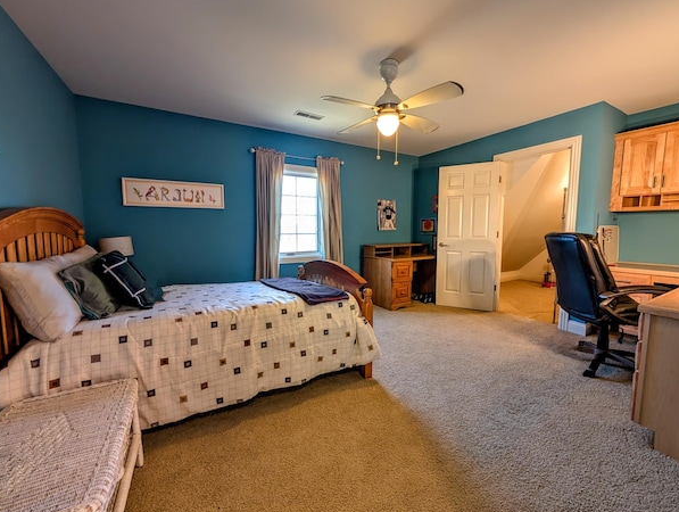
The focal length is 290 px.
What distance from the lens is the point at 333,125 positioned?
147 inches

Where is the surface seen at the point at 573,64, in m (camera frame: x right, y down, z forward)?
(1.90, -1.56, 2.35)

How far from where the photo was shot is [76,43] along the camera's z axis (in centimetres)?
207

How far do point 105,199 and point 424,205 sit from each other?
15.1ft

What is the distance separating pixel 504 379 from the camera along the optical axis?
2365 mm

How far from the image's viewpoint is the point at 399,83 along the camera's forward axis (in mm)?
2678

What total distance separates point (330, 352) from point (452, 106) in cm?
285

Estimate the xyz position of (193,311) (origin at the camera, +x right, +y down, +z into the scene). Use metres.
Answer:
(-0.96, 0.36, 1.91)

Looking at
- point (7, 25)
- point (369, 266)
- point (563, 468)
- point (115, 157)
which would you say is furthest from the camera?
point (369, 266)

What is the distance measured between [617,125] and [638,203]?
3.00 feet

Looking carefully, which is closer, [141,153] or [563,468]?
[563,468]

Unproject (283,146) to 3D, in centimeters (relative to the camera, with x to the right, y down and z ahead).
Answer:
(-77, -151, 397)

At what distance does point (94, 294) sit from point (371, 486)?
193 centimetres

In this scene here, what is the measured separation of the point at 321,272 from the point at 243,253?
134 cm

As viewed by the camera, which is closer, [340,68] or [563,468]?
[563,468]

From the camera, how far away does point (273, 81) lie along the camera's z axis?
2.62 meters

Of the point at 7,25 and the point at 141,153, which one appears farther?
the point at 141,153

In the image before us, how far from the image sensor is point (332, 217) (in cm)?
431

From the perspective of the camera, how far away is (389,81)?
2.35 m

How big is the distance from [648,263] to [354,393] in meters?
3.80

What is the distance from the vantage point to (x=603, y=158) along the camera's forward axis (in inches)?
126

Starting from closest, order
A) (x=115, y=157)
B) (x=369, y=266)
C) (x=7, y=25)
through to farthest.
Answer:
(x=7, y=25) < (x=115, y=157) < (x=369, y=266)

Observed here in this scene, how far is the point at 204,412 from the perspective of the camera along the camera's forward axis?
1.89 metres
